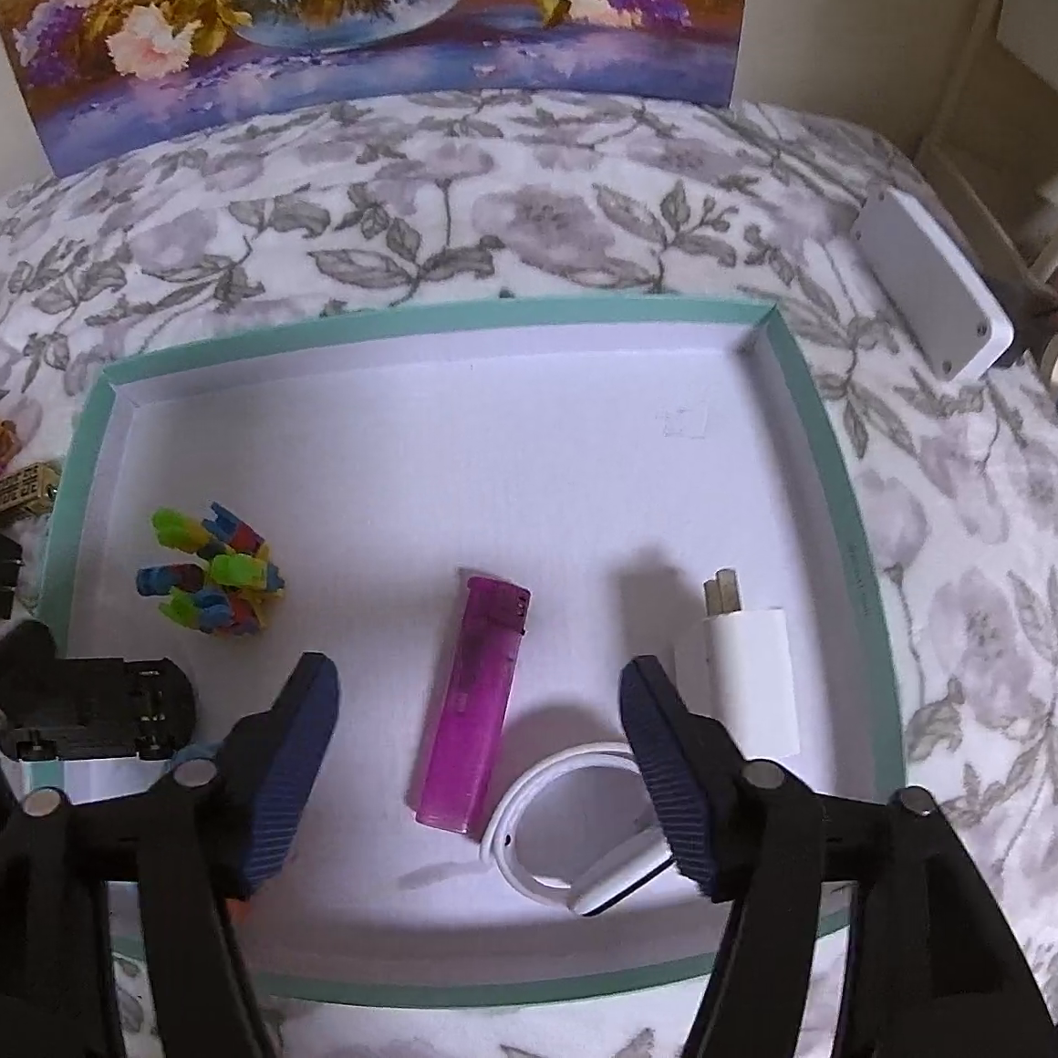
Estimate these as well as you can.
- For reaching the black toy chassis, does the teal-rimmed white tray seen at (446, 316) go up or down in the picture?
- down
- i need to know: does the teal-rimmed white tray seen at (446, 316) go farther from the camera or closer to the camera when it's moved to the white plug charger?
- closer
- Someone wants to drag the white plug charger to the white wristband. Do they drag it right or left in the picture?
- left
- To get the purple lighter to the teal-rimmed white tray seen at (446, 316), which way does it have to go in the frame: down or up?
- up
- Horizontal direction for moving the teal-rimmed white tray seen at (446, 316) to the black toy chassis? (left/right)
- left
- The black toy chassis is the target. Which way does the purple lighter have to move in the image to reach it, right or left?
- left
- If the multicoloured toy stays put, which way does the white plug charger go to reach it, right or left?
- left
